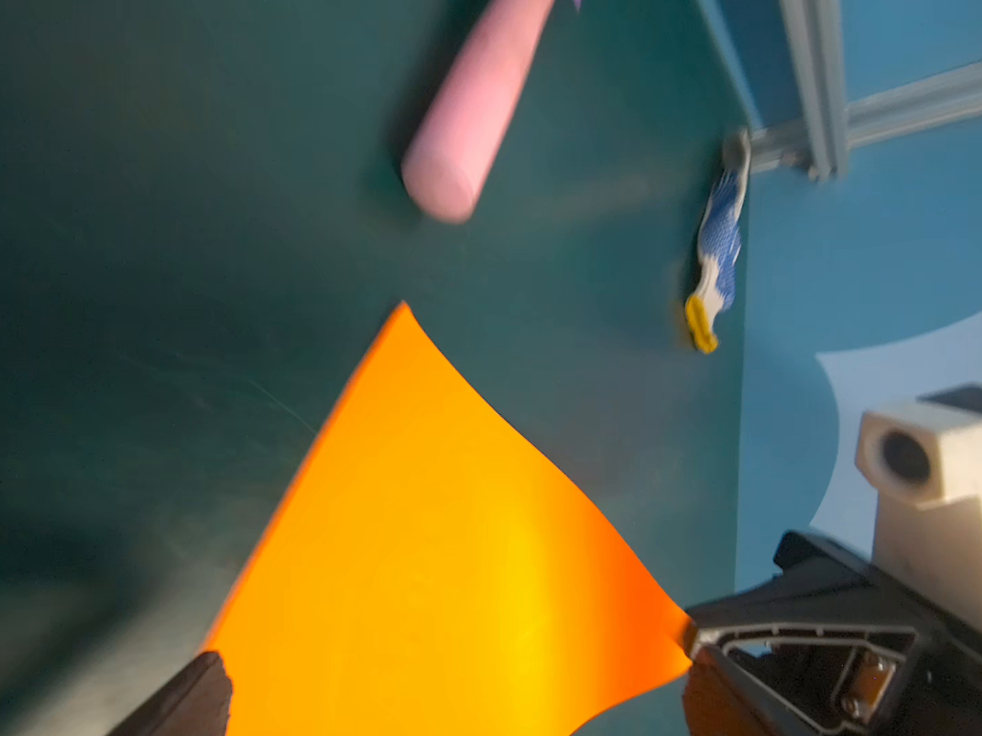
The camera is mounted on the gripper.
depth at the orange paper at (433, 578) - 17.0 cm.
hand lateral shift for the orange paper at (433, 578) - Left by 0.8 cm.
